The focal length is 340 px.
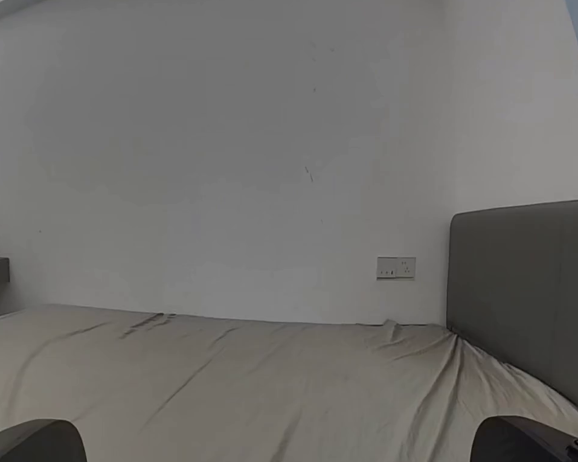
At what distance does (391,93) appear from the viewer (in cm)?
144.4

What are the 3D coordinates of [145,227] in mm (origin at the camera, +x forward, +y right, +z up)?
(1454, -645, 20)

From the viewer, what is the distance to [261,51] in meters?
1.450

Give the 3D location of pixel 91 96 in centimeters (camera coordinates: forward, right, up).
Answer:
(145.6, -98.0, 69.0)

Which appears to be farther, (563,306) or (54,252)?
(54,252)

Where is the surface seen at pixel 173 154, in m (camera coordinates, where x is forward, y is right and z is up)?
(1.453, -0.511, 0.344)

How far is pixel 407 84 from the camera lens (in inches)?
56.79

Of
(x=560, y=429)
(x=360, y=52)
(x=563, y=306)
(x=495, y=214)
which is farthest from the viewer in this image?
(x=360, y=52)

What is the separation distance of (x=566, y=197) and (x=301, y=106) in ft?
3.589

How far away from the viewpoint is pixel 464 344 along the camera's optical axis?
3.693ft

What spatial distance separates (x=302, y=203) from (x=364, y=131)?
0.420 metres

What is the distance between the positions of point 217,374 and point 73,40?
6.060ft

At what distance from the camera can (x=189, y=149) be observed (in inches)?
57.18

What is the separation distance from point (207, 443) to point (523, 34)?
144.4cm

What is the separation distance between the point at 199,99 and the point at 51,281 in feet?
3.817

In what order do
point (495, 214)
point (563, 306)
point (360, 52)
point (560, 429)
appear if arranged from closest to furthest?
1. point (560, 429)
2. point (563, 306)
3. point (495, 214)
4. point (360, 52)

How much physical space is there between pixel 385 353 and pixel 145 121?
4.600ft

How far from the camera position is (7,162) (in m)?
1.463

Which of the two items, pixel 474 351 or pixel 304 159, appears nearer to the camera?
pixel 474 351

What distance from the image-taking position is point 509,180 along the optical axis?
103.6 cm

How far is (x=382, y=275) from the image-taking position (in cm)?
144.4

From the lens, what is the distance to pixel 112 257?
145.6 centimetres

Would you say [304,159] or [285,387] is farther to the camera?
[304,159]
